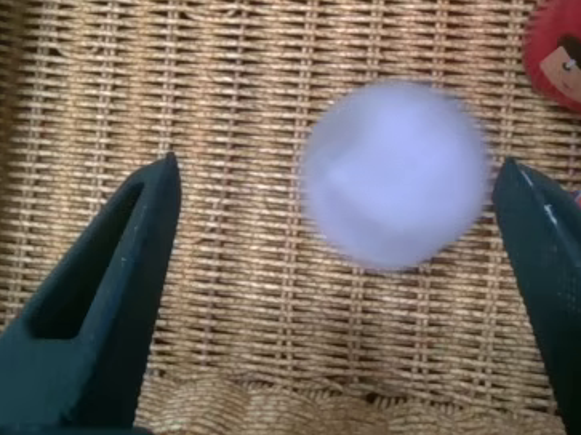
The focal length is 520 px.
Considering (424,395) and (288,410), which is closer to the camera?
(288,410)

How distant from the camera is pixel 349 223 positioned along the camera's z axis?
191 millimetres

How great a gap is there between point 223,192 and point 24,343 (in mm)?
146

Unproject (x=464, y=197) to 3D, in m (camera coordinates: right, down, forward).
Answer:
(0.059, -0.007, 0.175)

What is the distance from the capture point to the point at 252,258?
222 mm

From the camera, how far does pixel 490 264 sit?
0.22 metres

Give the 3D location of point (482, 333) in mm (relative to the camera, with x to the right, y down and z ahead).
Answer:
(80, 48, 216)

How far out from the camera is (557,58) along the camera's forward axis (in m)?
0.18

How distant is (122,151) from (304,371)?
122 millimetres

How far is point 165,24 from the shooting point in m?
0.23

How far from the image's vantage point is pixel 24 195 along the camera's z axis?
228mm

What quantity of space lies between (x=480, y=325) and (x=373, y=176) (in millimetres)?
85

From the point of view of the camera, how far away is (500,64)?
0.711ft

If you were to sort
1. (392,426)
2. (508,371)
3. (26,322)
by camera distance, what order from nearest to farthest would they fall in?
(26,322) → (392,426) → (508,371)

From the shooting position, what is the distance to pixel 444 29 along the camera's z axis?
0.22 m

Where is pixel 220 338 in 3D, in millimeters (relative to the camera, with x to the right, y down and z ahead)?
(-30, 51, 222)

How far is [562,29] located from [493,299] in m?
0.11

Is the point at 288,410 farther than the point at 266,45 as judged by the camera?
No

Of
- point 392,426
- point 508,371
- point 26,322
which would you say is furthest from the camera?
point 508,371

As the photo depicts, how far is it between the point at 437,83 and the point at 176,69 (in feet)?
0.37

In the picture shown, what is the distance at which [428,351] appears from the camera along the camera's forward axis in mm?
217

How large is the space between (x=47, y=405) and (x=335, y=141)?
0.463ft
